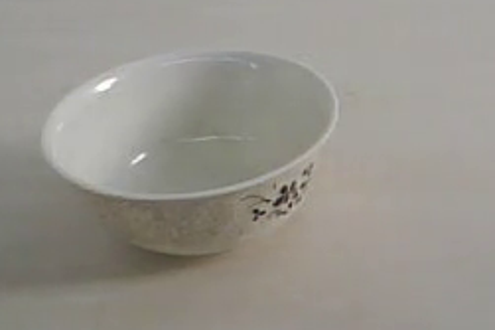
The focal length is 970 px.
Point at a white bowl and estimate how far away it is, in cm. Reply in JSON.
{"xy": [194, 149], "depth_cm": 47.3}
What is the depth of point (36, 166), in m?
0.490
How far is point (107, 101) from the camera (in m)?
0.444
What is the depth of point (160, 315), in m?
0.396
